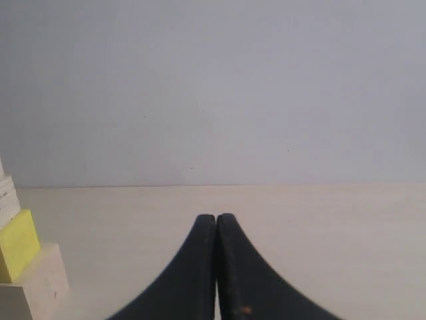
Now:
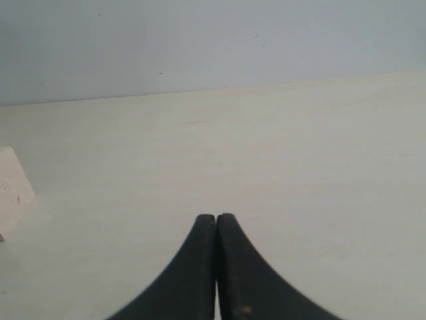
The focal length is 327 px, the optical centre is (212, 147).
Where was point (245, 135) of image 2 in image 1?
[272, 240]
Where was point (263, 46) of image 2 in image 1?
[292, 151]
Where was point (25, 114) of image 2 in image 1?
[68, 198]
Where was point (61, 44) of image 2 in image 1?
[110, 138]
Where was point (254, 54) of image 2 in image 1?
[283, 157]
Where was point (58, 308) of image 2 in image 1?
out of view
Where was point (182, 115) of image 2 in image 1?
[212, 211]
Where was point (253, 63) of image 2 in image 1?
[281, 165]
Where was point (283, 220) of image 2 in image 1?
out of view
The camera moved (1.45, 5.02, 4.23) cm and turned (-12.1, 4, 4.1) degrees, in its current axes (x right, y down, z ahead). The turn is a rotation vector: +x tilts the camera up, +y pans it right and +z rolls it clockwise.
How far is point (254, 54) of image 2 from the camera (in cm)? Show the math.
In image 1: (283, 157)
Lens distortion: small
With the camera's turn undone = (283, 157) rotated by (12.1, -4, -4.1) degrees = (258, 83)
Shift in y = 83 - 54 = 29 px
Pixels from centre = 83 - 147 = -64 px
Depth = (focal length · move down - pixels from centre · move ahead) / shift = (327 · 5.02 - (-64) · 4.23) / 29 = (1641.54 - (-270.72)) / 29 = 1912.26 / 29 = 65.9 cm
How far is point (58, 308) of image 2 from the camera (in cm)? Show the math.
In image 1: out of view, so can't triangulate
Depth by eye ≈ 30.4 cm
